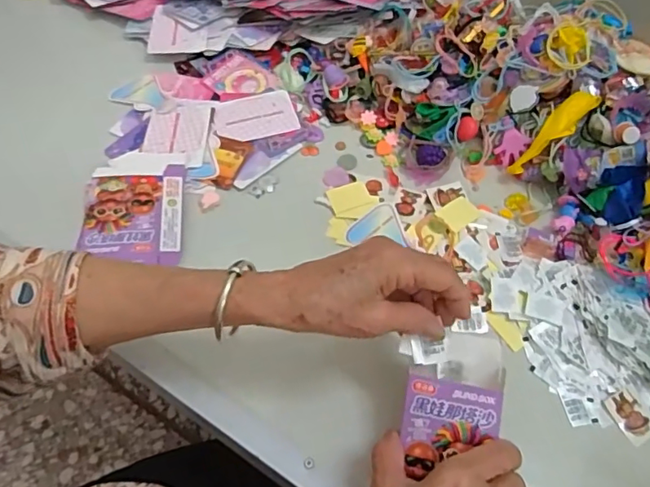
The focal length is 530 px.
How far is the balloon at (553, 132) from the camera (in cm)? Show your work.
Edges: (589, 92), (514, 175)
Physical span ~ 11.5 cm
Apparent span = sqrt((589 - 514)**2 + (175 - 92)**2) = 112 px
Distance = focal length * physical span / apparent span = 530 * 11.5 / 112 = 54.4 cm
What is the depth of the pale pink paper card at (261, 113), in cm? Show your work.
Edges: (213, 128), (295, 109)
Physical span ~ 9.4 cm
Apparent span = sqrt((295 - 213)**2 + (128 - 109)**2) = 84 px
Distance = focal length * physical span / apparent span = 530 * 9.4 / 84 = 59.3 cm
